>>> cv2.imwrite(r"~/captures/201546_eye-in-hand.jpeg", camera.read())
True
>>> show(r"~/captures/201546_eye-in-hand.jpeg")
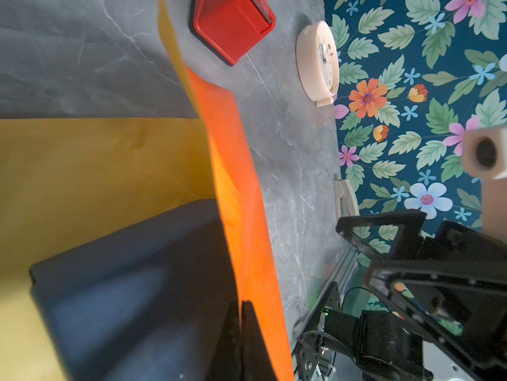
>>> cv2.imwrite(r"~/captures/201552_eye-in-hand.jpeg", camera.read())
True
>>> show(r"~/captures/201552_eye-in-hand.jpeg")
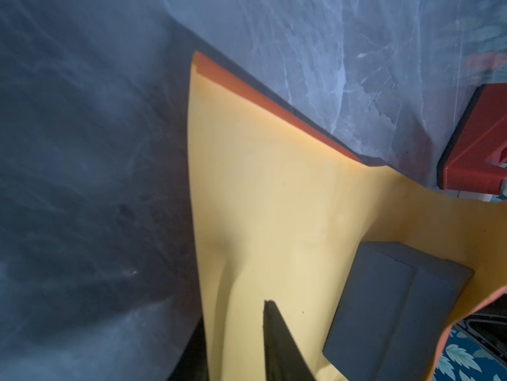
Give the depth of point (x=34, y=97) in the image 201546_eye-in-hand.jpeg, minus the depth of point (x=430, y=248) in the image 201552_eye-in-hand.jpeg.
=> -11.1 cm
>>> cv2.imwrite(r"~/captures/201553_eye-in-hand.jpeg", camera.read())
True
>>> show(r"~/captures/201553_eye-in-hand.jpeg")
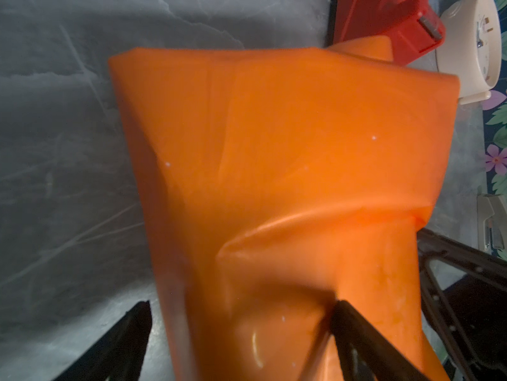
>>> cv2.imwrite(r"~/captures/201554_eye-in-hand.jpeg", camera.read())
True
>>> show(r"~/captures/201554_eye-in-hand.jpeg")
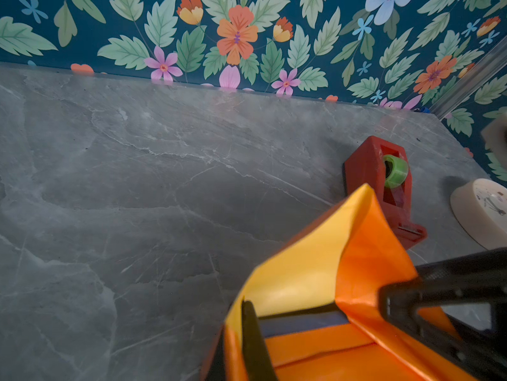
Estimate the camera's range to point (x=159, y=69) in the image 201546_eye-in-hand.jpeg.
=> 18.0 cm
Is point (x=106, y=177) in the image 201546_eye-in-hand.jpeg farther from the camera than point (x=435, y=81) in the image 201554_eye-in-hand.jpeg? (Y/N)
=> N
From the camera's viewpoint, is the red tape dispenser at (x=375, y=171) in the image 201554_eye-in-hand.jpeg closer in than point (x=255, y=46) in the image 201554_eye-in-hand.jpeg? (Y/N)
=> Y
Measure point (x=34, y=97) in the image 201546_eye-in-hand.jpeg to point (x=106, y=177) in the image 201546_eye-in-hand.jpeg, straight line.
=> 5.5 cm
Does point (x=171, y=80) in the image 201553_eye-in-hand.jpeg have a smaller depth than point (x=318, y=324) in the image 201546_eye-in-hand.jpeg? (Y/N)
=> Y
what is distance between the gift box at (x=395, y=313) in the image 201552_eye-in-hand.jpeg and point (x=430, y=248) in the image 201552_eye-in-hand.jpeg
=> 8.4 cm
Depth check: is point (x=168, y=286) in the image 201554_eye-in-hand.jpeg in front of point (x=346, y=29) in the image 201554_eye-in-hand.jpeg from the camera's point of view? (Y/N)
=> Y
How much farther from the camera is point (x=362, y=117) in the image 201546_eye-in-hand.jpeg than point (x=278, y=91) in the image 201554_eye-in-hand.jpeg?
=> 11.8 cm
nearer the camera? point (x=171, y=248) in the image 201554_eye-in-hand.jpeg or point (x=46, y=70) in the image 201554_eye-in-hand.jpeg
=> point (x=171, y=248) in the image 201554_eye-in-hand.jpeg
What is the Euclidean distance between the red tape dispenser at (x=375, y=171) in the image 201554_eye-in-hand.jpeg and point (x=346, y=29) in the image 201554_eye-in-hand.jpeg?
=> 28.2 cm
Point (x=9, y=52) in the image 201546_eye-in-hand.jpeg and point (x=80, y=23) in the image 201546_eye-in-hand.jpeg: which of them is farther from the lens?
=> point (x=80, y=23) in the image 201546_eye-in-hand.jpeg
